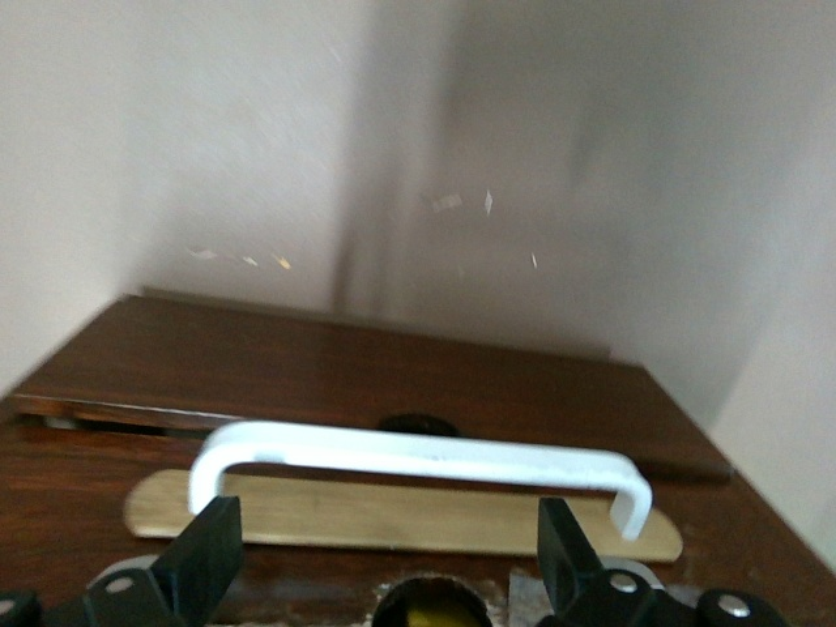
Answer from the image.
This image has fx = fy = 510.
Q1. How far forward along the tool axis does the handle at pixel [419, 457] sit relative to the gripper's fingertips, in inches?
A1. 0.2 inches.

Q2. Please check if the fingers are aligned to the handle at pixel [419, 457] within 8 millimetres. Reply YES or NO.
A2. NO.

